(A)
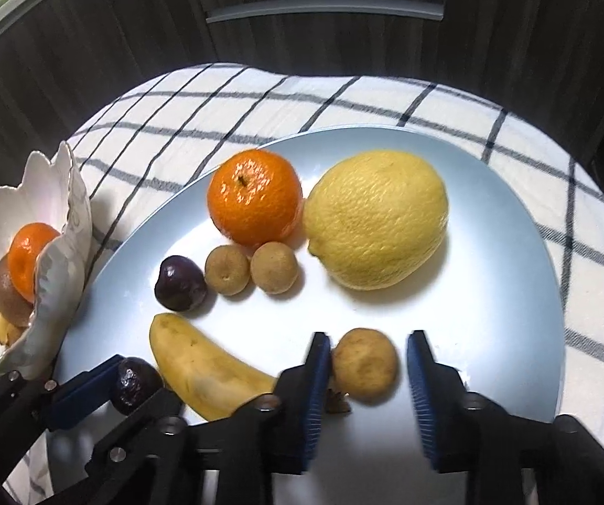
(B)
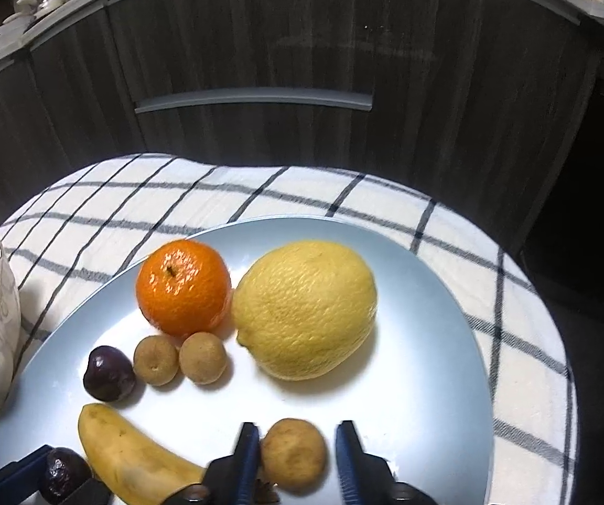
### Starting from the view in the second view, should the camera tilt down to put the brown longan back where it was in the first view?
yes

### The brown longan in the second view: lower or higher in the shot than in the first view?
lower

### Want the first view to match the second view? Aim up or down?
up

